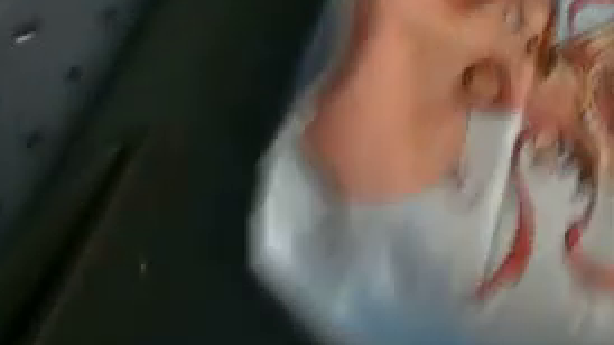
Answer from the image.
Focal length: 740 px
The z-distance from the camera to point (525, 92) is 3.8 in.
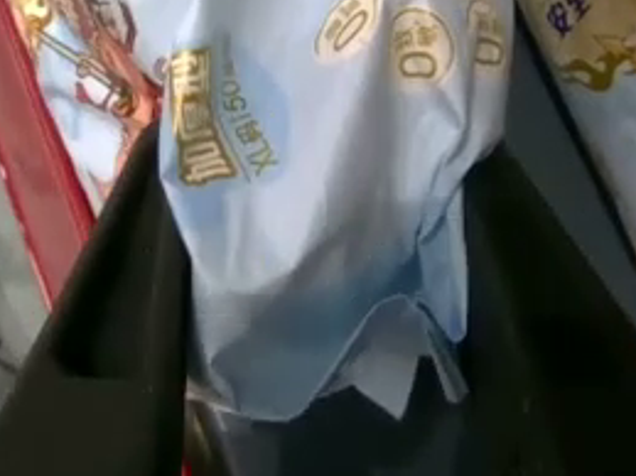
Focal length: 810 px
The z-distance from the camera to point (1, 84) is 9.0 in.
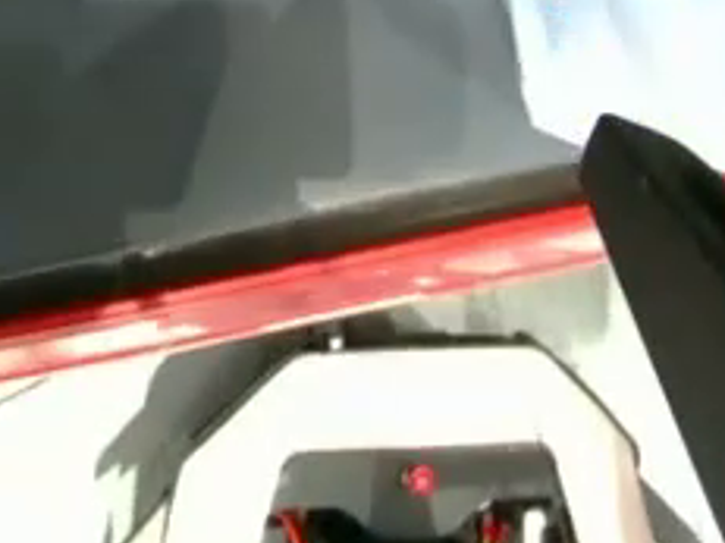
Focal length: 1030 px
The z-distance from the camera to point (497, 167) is 9.0 in.
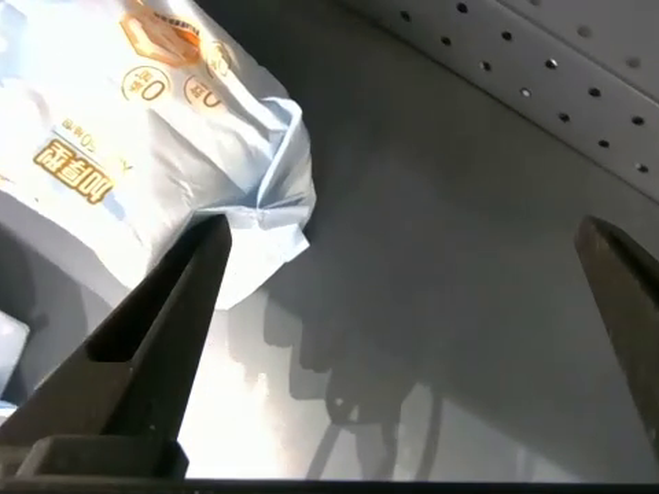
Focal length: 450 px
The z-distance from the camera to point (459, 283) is 8.4 in.
